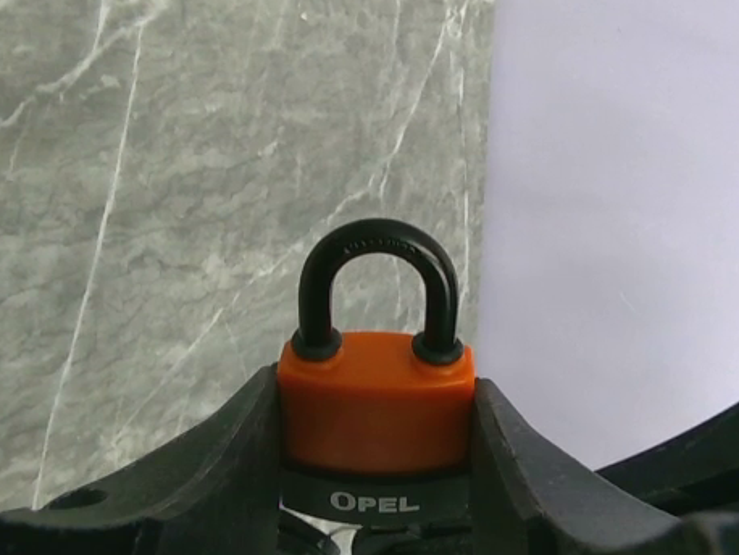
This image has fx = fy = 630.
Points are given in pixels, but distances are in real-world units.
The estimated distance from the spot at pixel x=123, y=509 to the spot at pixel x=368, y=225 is 6.9cm.
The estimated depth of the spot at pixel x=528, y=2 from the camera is 61.7cm.
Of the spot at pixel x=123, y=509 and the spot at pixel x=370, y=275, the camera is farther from the spot at pixel x=370, y=275.
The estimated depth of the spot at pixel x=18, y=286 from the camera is 27.9cm.
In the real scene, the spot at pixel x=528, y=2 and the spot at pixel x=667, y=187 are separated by 22.5cm, point to point.
